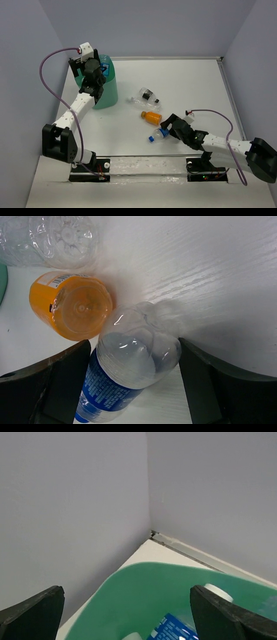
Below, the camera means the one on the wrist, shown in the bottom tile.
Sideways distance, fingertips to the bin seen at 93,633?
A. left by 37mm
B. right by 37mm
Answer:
A.
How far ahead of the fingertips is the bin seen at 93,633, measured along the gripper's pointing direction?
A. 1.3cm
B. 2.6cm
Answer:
A.
